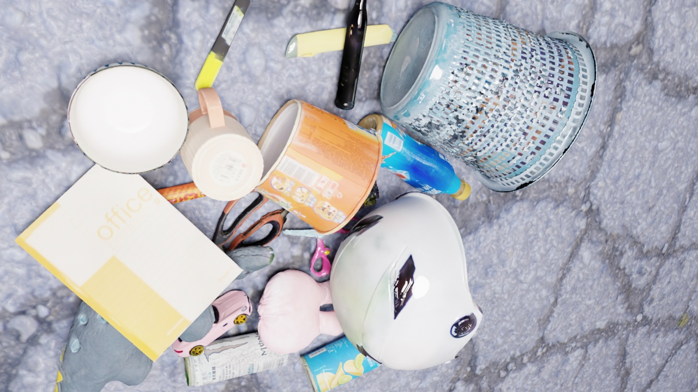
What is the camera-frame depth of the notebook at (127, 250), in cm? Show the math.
Opposite edges: (63, 194), (196, 318)
Physical size across the view ≈ 21.0 cm
Apparent size = √((196 - 63)² + (318 - 194)²) = 182 px
Focal length ≈ 500 px
Distance = focal length × physical size / apparent size = 500 × 21.0 / 182 = 57.7 cm
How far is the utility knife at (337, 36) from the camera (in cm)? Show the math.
Opposite edges: (285, 49), (394, 31)
Physical size across the view ≈ 14.0 cm
Apparent size = √((394 - 285)² + (49 - 31)²) = 110 px
Distance = focal length × physical size / apparent size = 500 × 14.0 / 110 = 63.6 cm
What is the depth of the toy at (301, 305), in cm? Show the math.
Opposite edges: (257, 330), (342, 330)
Physical size across the view ≈ 12.7 cm
Apparent size = 342 - 257 = 85 px
Distance = focal length × physical size / apparent size = 500 × 12.7 / 85 = 74.7 cm
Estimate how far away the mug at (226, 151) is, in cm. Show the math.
Opposite edges: (198, 91), (261, 178)
Physical size across the view ≈ 12.3 cm
Apparent size = √((261 - 198)² + (178 - 91)²) = 107 px
Distance = focal length × physical size / apparent size = 500 × 12.3 / 107 = 57.5 cm
